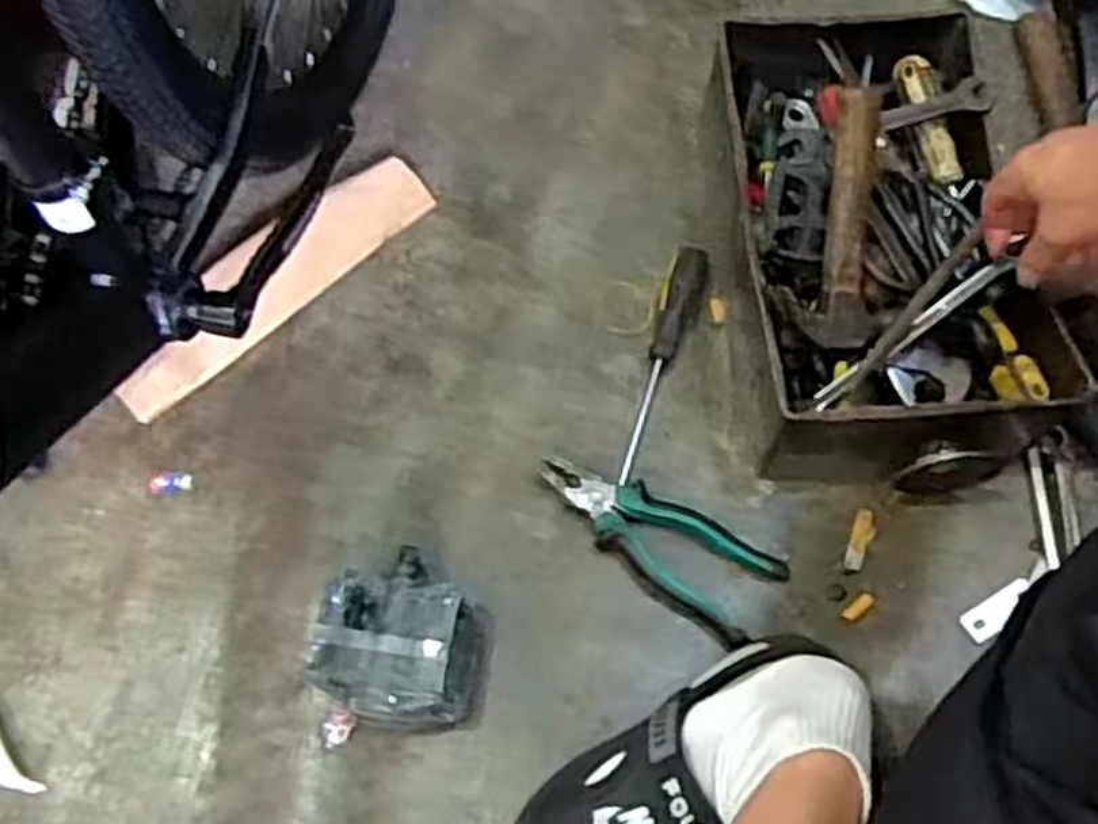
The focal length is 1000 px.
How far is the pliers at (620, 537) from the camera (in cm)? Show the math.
Opposite edges: (543, 458), (746, 641)
True size across the view ≈ 20.2 cm
Size in pixels = sqrt((746 - 543)^2 + (641 - 458)^2) = 273 px
Distance = focal length * true size / size in pixels = 1000 * 20.2 / 273 = 74.0 cm
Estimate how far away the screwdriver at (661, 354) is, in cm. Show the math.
Opposite edges: (697, 248), (618, 485)
True size across the view ≈ 19.8 cm
Size in pixels = sqrt((697 - 618)^2 + (485 - 248)^2) = 250 px
Distance = focal length * true size / size in pixels = 1000 * 19.8 / 250 = 79.2 cm
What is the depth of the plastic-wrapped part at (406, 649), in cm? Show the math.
Opposite edges: (403, 545), (403, 730)
True size across the view ≈ 12.7 cm
Size in pixels = 730 - 545 = 185 px
Distance = focal length * true size / size in pixels = 1000 * 12.7 / 185 = 68.6 cm
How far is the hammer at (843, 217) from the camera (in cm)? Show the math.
Opposite edges: (841, 87), (836, 349)
True size across the view ≈ 18.0 cm
Size in pixels = sqrt((841 - 836)^2 + (349 - 87)^2) = 262 px
Distance = focal length * true size / size in pixels = 1000 * 18.0 / 262 = 68.7 cm
